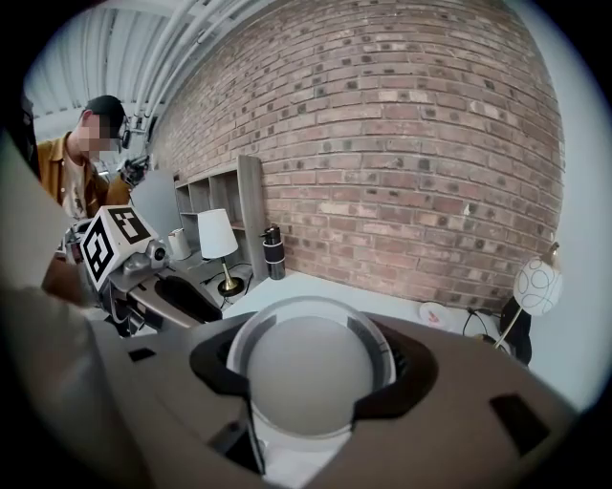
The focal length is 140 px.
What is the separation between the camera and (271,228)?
0.629 metres

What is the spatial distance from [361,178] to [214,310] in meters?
0.545

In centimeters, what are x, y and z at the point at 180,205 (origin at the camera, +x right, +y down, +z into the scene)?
(-105.7, -31.1, 93.6)

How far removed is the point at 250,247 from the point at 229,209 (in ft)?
1.043

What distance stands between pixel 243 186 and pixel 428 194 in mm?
717

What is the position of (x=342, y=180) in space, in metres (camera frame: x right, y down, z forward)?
(0.125, -0.232, 0.504)

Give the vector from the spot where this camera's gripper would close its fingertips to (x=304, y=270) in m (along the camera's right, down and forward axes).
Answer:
(-0.016, 0.089, 0.637)

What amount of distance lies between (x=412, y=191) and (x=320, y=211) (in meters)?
0.349

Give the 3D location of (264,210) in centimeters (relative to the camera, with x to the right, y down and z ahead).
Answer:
(-23.3, -17.2, 72.6)

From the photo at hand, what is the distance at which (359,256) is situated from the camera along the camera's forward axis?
22.67 inches

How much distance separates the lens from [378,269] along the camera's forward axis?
55.6cm

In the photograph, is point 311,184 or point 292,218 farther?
point 292,218

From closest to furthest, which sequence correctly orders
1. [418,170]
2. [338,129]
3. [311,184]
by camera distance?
[418,170] → [338,129] → [311,184]

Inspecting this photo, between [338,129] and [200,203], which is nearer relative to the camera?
[338,129]

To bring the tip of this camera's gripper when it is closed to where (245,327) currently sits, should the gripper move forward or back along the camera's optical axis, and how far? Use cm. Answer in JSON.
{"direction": "back", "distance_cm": 2.6}

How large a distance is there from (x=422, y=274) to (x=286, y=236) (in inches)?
24.75

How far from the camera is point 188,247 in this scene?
0.941 metres

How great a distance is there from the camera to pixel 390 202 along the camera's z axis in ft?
1.486

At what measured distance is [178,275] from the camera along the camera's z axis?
16.8cm

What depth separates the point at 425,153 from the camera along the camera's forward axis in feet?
1.125

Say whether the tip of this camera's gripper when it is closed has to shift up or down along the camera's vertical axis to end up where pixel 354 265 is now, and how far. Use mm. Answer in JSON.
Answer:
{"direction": "down", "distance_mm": 39}

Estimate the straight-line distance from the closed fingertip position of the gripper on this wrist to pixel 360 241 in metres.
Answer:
0.496

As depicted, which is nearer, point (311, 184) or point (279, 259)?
point (311, 184)

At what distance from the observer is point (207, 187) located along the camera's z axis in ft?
2.855

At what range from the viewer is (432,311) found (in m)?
0.436

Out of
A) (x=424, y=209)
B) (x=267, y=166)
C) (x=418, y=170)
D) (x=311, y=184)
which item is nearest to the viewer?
(x=418, y=170)

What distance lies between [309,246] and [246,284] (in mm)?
376
